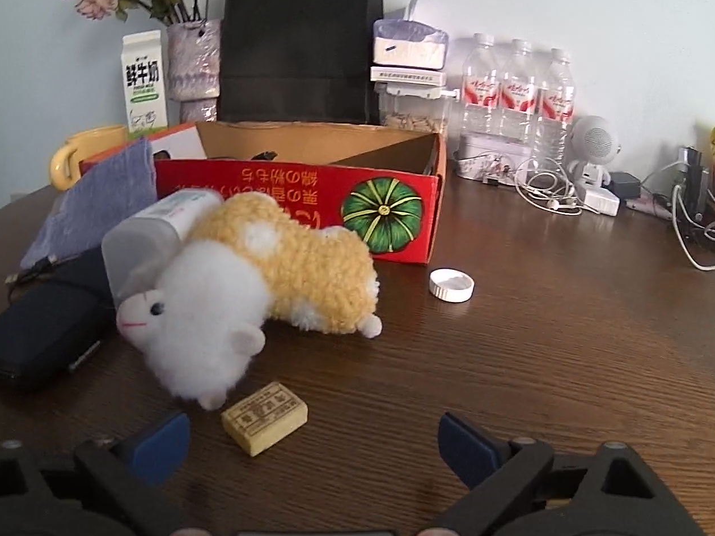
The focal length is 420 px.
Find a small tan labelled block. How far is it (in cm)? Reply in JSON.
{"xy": [273, 412], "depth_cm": 17.4}
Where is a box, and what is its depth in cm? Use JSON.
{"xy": [370, 179], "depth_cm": 28.2}
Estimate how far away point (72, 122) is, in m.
0.89
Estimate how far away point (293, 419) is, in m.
0.17
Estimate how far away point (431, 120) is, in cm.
54.6
